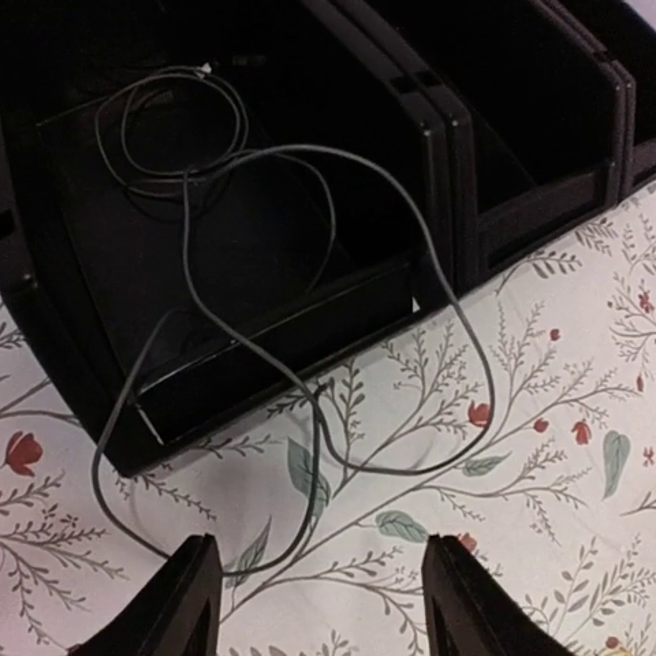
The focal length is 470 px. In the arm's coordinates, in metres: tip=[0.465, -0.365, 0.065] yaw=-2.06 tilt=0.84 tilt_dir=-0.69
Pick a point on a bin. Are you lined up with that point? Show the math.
Bin: pixel (38, 301)
Where the gripper would land if lowered straight down: (286, 535)
Error right in the picture ≈ -0.064 m
Error up in the picture ≈ 0.050 m
Picture right, in the arm's axes = (cos(yaw), sin(yaw)) = (cos(-2.06), sin(-2.06)) = (-0.470, -0.883)
Picture up, in the arm's axes = (-sin(yaw), cos(yaw)) = (0.883, -0.470)
Move = error right × picture right + error up × picture up = -0.064 × (-0.470, -0.883) + 0.050 × (0.883, -0.470) = (0.074, 0.033) m
Target = tip + move = (0.465, -0.365) + (0.074, 0.033) = (0.539, -0.332) m
Distance to move = √(0.074² + 0.033²) = 0.081 m
Lined up (within 0.02 m)? 0.081 ≥ 0.02, so no
